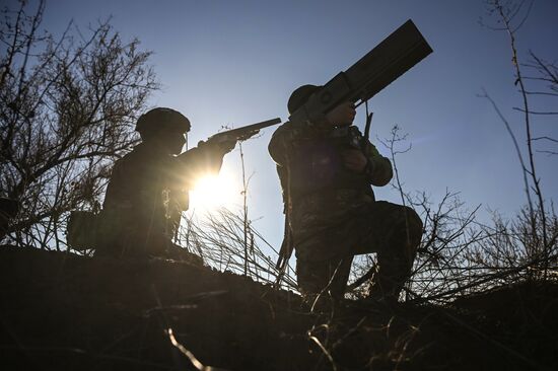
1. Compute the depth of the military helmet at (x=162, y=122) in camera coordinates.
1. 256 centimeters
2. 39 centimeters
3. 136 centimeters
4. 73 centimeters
1
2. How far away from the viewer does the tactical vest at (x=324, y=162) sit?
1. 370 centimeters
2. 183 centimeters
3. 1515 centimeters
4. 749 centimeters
2
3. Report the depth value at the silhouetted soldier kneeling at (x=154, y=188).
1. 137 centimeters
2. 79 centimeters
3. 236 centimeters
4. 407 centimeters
3
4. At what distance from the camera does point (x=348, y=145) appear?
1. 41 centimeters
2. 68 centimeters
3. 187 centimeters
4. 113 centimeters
3
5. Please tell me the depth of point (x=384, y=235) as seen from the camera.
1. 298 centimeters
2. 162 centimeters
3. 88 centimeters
2
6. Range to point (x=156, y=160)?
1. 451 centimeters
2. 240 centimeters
2
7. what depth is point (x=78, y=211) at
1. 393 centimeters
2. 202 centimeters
2
